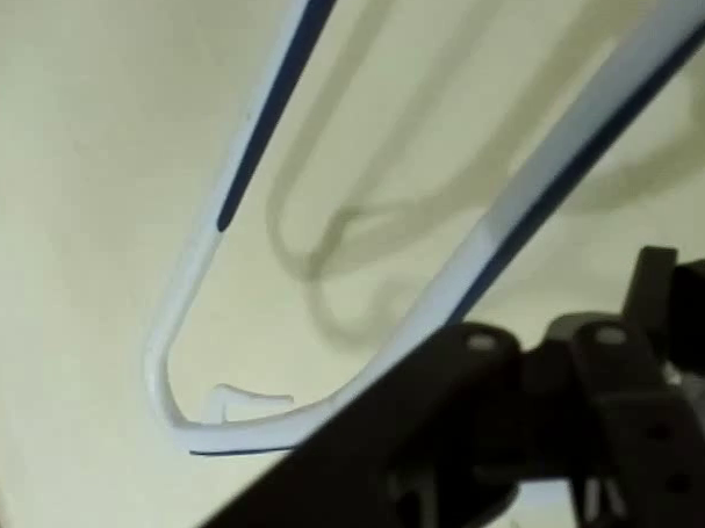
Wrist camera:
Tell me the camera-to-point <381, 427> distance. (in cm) 10.7 cm
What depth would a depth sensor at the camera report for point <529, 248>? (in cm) 28.0 cm
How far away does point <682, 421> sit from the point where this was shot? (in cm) 9.5 cm
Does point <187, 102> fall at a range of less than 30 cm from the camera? nope
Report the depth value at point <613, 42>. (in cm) 23.7 cm
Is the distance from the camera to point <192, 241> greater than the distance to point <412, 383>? yep
